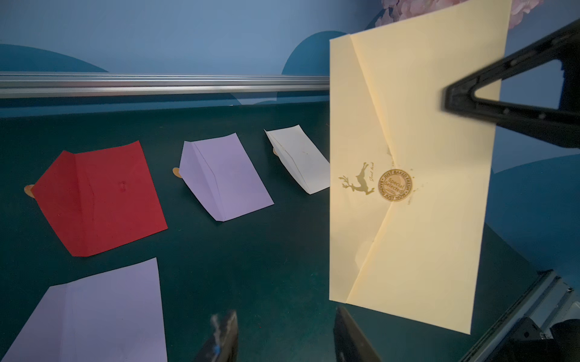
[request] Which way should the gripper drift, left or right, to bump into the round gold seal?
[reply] right
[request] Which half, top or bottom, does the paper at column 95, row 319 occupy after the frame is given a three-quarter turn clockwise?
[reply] bottom
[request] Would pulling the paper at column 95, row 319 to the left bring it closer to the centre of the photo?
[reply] no
